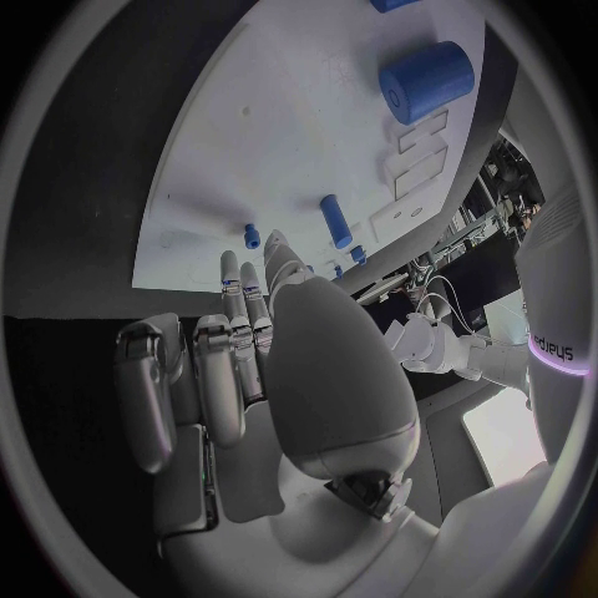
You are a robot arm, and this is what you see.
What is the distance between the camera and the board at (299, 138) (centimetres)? That's 8.7 cm.
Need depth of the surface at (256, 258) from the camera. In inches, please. I'd say 7.6 in.
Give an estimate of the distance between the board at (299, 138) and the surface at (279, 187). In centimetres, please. Roughly 3.3 cm in a straight line.
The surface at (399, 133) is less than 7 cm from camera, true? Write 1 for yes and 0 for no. 0
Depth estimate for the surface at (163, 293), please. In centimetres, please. I'd estimate 17.8 cm.
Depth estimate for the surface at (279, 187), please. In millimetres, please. 113 mm.
